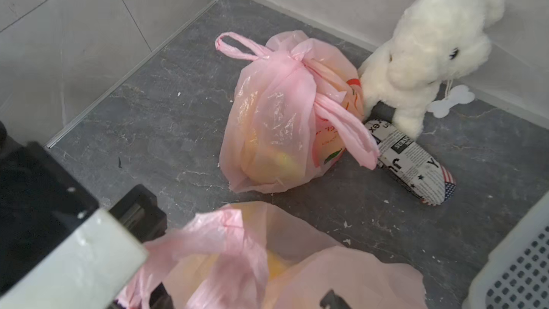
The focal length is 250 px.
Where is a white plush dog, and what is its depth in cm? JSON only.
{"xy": [437, 48], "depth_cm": 29.3}
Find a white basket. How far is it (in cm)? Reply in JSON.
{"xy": [546, 304], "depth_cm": 32.5}
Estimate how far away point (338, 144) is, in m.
0.396
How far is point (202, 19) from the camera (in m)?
0.687
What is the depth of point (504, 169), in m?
0.403
